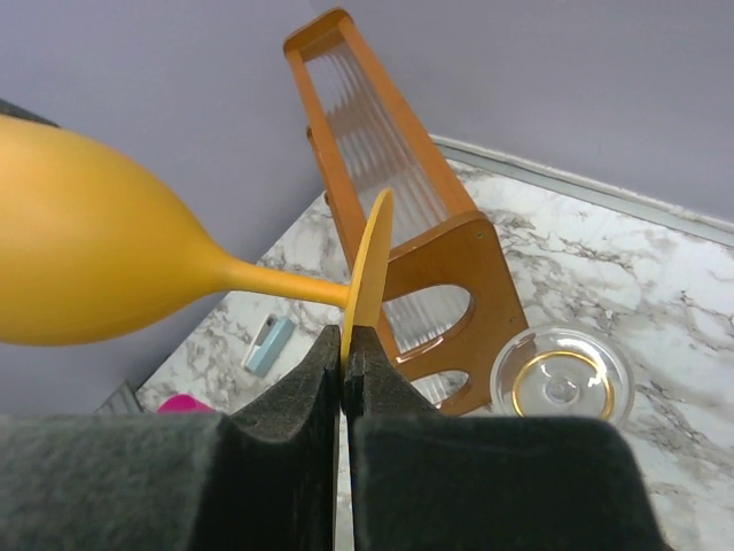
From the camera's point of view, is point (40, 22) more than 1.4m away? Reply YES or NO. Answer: NO.
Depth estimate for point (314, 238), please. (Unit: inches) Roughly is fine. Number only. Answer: 34
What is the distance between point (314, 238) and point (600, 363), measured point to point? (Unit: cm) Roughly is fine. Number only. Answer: 68
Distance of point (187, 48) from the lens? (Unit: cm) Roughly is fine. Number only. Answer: 71
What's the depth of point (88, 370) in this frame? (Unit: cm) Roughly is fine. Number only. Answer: 82
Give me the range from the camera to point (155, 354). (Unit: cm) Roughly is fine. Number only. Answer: 89
